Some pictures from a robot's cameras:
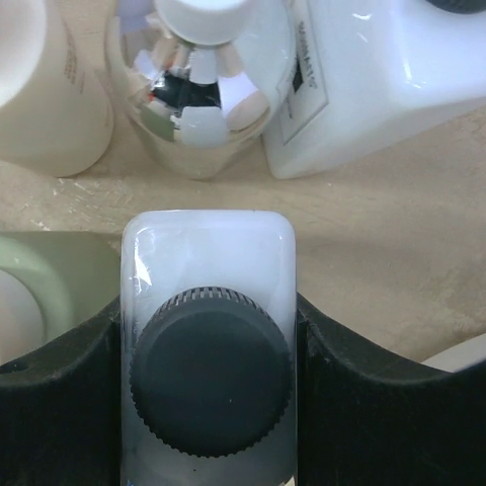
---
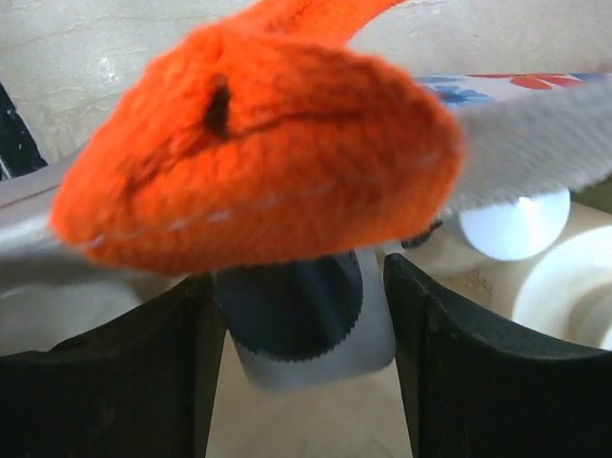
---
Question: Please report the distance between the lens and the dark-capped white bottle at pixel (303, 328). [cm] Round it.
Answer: 10cm.

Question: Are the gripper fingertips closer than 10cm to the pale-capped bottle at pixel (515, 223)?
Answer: Yes.

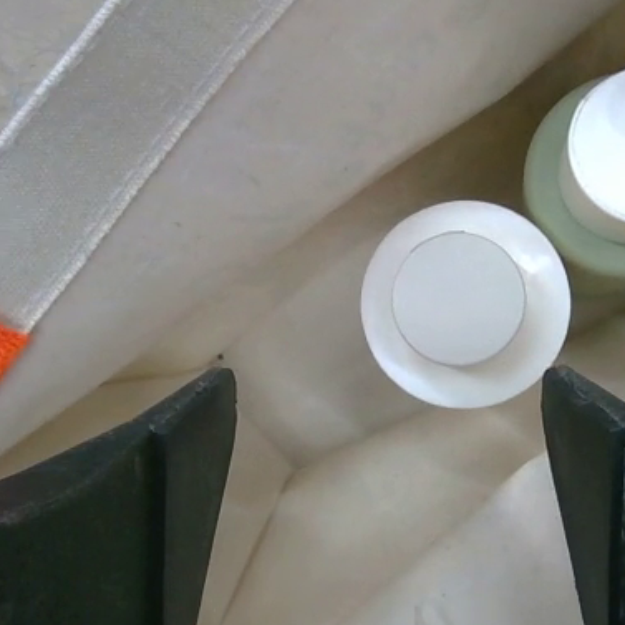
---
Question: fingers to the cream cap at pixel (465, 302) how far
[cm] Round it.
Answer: 5cm.

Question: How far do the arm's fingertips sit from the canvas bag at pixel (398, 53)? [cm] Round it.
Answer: 9cm.

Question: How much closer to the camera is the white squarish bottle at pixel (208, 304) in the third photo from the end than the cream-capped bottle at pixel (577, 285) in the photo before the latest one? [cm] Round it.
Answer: 5cm.

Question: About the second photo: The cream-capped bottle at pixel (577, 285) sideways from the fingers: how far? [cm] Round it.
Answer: Right: 9cm.

